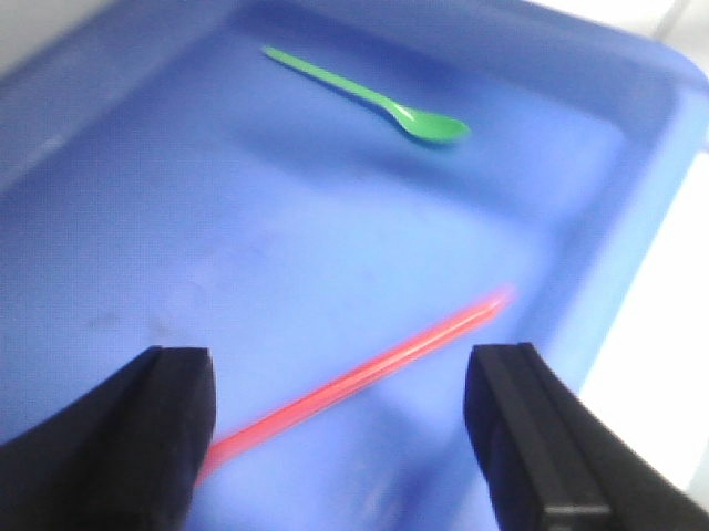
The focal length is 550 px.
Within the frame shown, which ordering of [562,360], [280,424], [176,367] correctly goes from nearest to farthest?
[176,367]
[562,360]
[280,424]

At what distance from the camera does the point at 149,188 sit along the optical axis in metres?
0.24

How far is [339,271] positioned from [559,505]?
146 millimetres

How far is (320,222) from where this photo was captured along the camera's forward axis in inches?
8.78

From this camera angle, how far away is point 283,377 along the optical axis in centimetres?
18.9

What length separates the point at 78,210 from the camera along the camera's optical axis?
23.6cm

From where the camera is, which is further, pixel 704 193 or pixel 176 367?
pixel 704 193

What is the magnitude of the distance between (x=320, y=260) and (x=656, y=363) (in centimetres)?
12.2

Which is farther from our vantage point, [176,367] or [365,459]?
[365,459]

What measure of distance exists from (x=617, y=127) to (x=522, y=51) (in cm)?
5.3

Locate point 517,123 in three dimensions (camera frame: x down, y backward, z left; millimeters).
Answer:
(-52, -244, -78)

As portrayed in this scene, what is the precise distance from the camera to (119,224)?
0.755ft

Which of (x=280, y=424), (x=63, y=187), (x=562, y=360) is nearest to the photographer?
(x=562, y=360)

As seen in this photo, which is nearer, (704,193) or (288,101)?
(704,193)

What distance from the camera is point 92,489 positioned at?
2.85 inches

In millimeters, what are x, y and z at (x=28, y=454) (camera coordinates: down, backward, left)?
(28, -73, 42)

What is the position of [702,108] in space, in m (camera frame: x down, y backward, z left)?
(-0.048, -0.201, -0.132)

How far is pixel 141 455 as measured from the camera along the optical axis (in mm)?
78

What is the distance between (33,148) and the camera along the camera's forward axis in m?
0.26

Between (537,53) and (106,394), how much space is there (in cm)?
22.3

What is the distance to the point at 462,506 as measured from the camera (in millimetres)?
138

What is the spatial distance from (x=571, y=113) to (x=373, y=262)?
0.375 feet

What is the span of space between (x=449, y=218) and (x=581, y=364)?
0.08m
